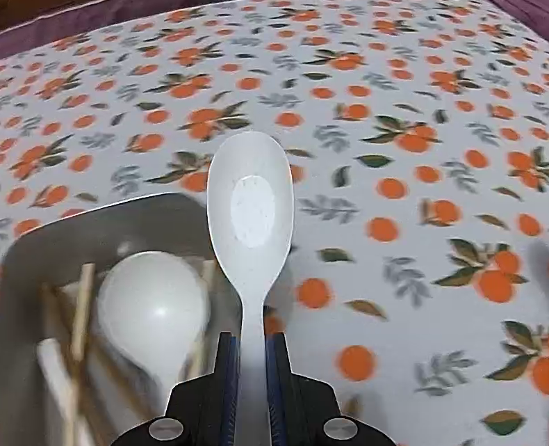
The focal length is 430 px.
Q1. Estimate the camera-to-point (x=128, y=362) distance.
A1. About 21.6 centimeters.

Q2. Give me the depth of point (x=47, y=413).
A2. 19.4 centimeters or so.

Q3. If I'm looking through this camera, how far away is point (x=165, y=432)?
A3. 7.7 centimeters from the camera.

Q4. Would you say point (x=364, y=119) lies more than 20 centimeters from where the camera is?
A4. yes

